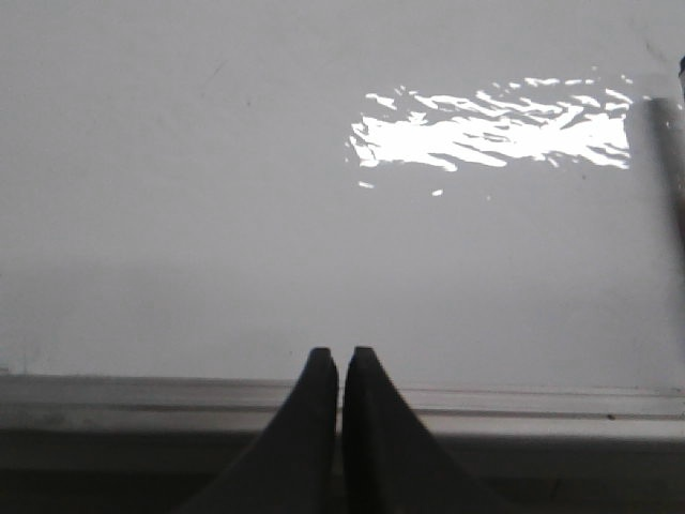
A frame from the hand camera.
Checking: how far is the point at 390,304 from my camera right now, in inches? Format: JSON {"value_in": 7.8}
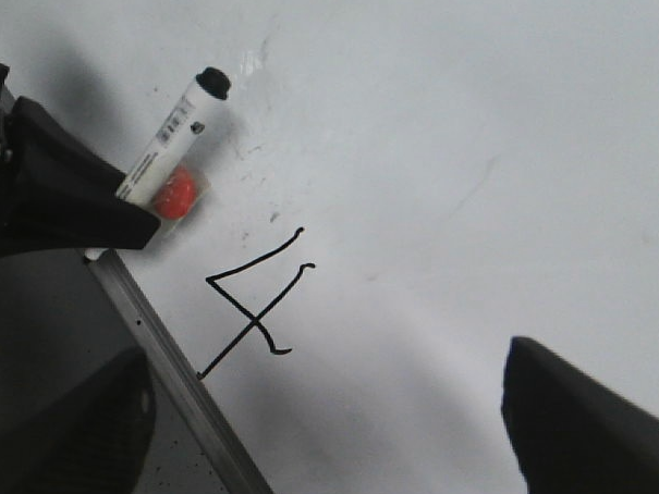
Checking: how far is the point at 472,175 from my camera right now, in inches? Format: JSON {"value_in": 9.1}
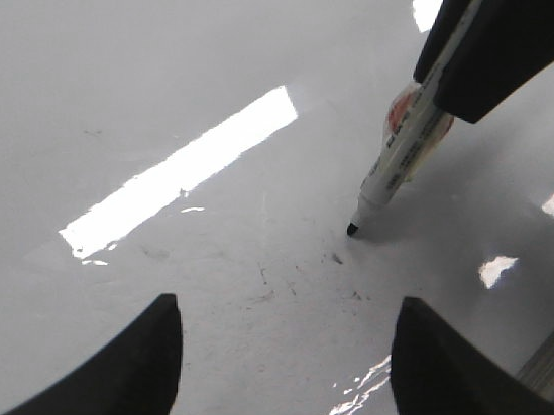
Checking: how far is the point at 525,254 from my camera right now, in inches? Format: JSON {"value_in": 10.1}
